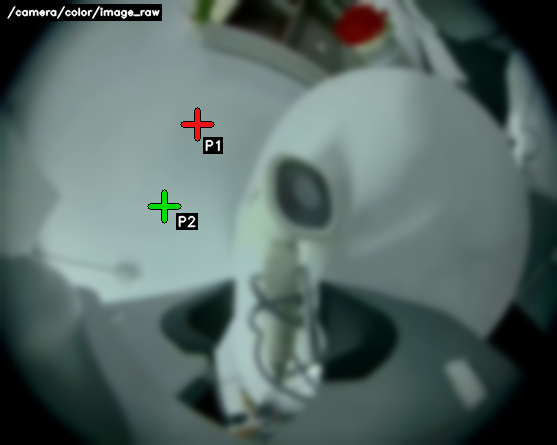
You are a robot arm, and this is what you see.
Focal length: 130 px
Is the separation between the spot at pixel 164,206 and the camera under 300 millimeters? nope
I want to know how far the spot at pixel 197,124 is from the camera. 330 millimeters
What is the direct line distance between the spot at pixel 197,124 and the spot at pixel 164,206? 309 millimeters
